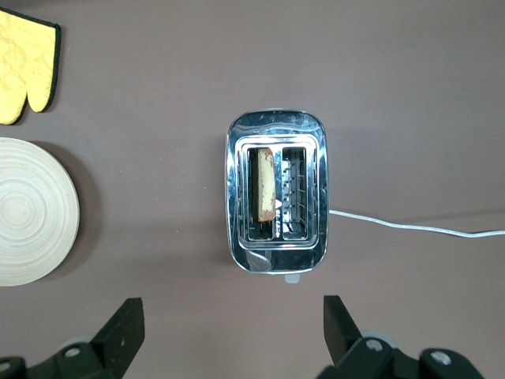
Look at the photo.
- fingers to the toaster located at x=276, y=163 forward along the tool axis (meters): 0.305
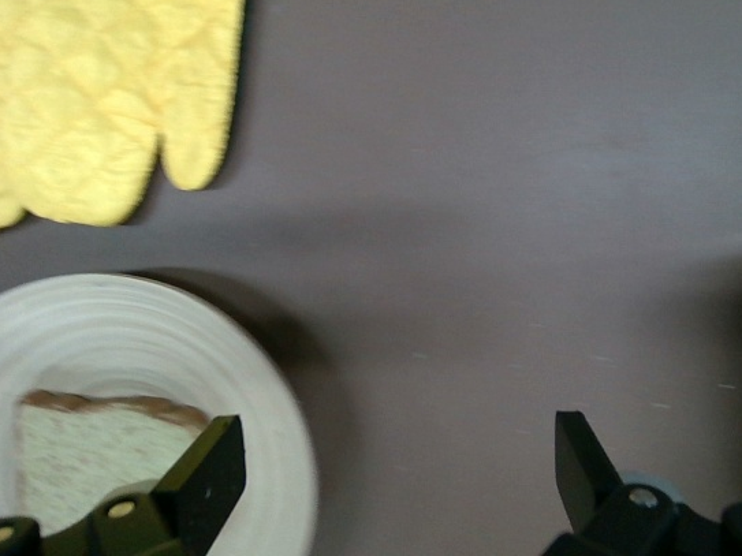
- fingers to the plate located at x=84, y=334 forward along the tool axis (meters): 0.209
